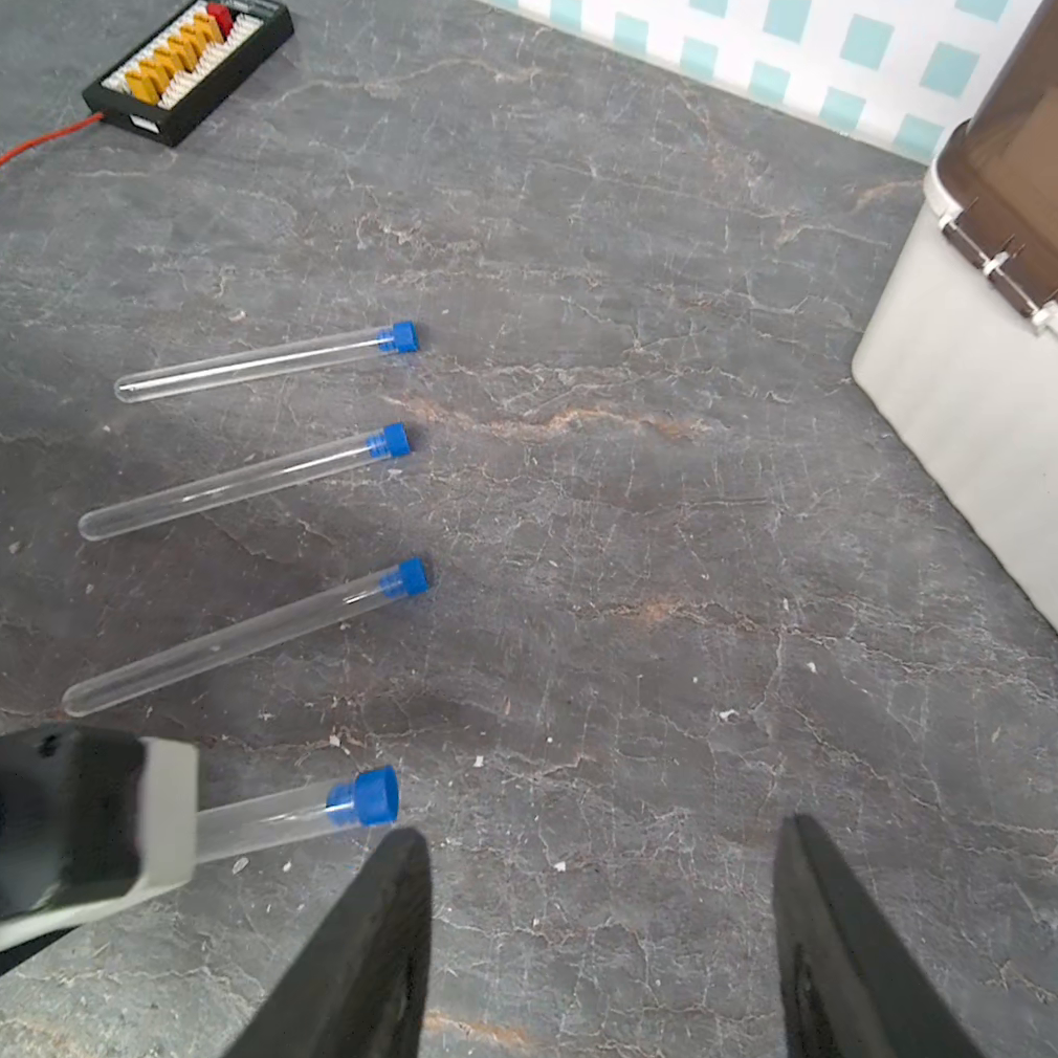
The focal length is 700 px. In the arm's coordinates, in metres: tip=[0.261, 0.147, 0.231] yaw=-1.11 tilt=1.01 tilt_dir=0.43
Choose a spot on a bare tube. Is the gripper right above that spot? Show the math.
Bare tube: pixel (355, 452)
Spot straight below the gripper: (574, 922)
Error right in the picture ≈ -0.119 m
Error up in the picture ≈ 0.199 m
Picture right, in the arm's axes = (cos(yaw), sin(yaw)) = (cos(-1.11), sin(-1.11)) = (0.445, -0.896)
Picture up, in the arm's axes = (-sin(yaw), cos(yaw)) = (0.896, 0.445)
Move = error right · picture right + error up · picture up = -0.119 · (0.445, -0.896) + 0.199 · (0.896, 0.445) = (0.125, 0.195) m
New position = tip + move = (0.261, 0.147) + (0.125, 0.195) = (0.386, 0.342) m
Distance to move = √(0.125² + 0.195²) = 0.232 m
Lined up (within 0.02 m)? 0.232 ≥ 0.02, so no
